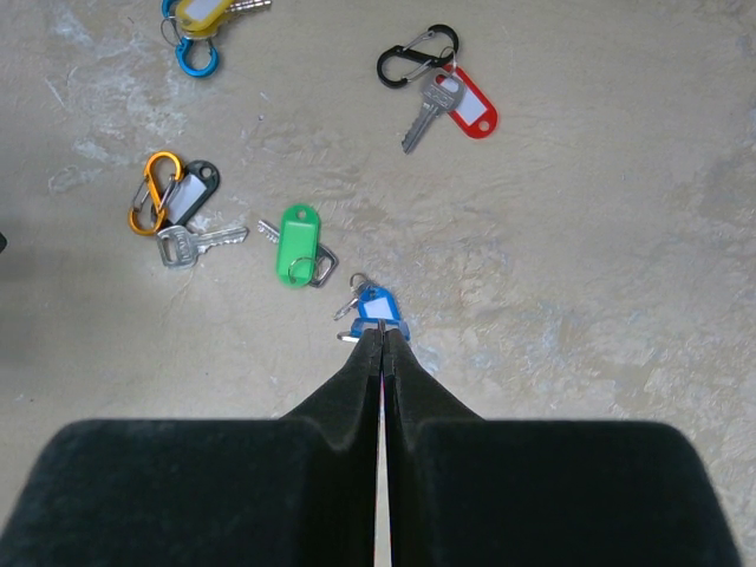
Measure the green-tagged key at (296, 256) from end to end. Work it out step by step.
Actual size ≈ 4.9 cm
Edges: (294, 286), (301, 204)
Apparent size = √((301 - 294)² + (286 - 204)²) = 82 px
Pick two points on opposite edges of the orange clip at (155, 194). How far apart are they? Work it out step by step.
Actual size ≈ 5.1 cm
Edges: (141, 234), (170, 153)
Apparent size = √((170 - 141)² + (234 - 153)²) = 86 px
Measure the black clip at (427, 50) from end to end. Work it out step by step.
Actual size ≈ 5.2 cm
Edges: (379, 77), (457, 35)
Apparent size = √((457 - 379)² + (77 - 35)²) = 89 px
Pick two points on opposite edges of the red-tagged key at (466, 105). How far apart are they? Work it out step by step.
Actual size ≈ 2.2 cm
Edges: (452, 118), (481, 93)
Apparent size = √((481 - 452)² + (118 - 93)²) = 38 px
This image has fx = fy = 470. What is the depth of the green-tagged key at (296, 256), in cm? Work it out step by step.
Distance from the camera = focal length · actual size / apparent size = 470 · 4.9 / 82 = 28.1 cm
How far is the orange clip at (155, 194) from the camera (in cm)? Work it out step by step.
Distance from the camera = focal length · actual size / apparent size = 470 · 5.1 / 86 = 27.9 cm
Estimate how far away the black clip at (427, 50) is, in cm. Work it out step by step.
Distance from the camera = focal length · actual size / apparent size = 470 · 5.2 / 89 = 27.5 cm
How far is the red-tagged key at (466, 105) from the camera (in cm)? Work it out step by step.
Distance from the camera = focal length · actual size / apparent size = 470 · 2.2 / 38 = 27.2 cm
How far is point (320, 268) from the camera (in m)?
0.276
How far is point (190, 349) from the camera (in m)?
0.278
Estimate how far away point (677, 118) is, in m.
0.277
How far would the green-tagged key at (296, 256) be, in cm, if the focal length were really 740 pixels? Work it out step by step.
Distance from the camera = focal length · actual size / apparent size = 740 · 4.9 / 82 = 44.2 cm
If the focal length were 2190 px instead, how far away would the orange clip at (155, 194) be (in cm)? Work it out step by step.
Distance from the camera = focal length · actual size / apparent size = 2190 · 5.1 / 86 = 129.9 cm
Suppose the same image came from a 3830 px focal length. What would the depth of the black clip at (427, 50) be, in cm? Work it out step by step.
Distance from the camera = focal length · actual size / apparent size = 3830 · 5.2 / 89 = 223.8 cm
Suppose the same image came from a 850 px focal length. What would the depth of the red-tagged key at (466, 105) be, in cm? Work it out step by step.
Distance from the camera = focal length · actual size / apparent size = 850 · 2.2 / 38 = 49.2 cm
